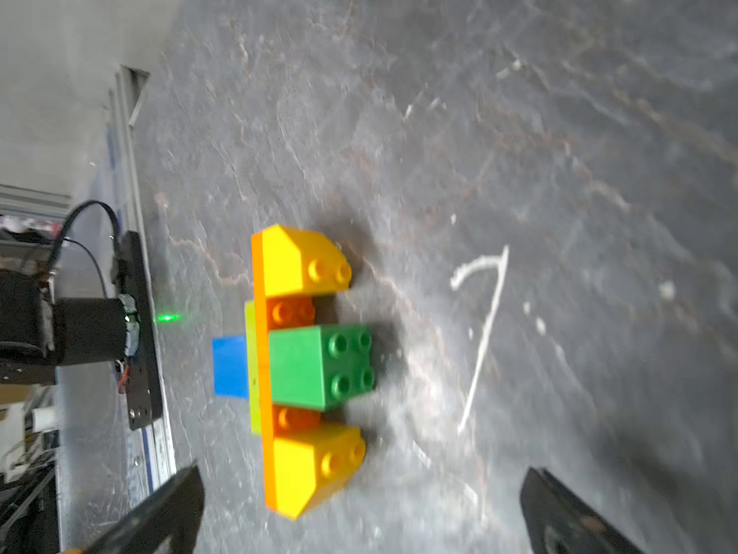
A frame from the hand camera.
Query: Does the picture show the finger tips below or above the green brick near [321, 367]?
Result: below
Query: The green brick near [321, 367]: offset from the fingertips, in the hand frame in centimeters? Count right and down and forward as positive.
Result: [-2.0, -0.1, 4.9]
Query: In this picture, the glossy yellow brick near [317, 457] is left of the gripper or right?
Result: left
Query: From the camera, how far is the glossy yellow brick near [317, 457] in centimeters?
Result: 14.2
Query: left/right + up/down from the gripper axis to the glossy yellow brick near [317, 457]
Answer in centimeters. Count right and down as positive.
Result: [-2.2, 3.3]
